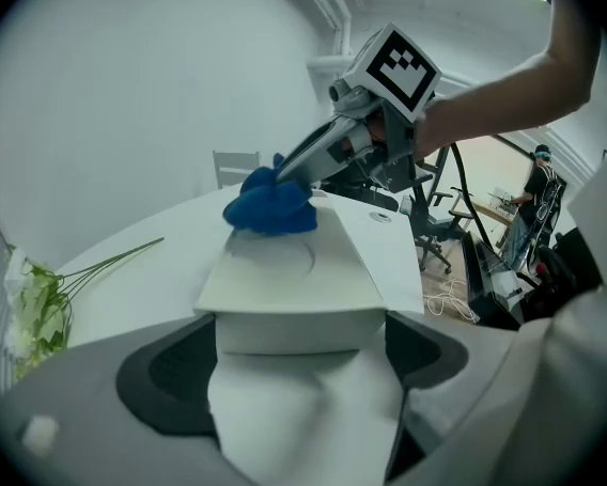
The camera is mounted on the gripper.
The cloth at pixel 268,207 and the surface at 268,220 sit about 1.5 centimetres from each other.
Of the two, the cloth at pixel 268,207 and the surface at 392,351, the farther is the cloth at pixel 268,207.
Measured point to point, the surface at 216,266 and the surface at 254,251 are 3.8 centimetres apart.
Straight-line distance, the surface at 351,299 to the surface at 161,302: 22.4 centimetres.
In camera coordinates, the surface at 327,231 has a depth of 19.0 centimetres.
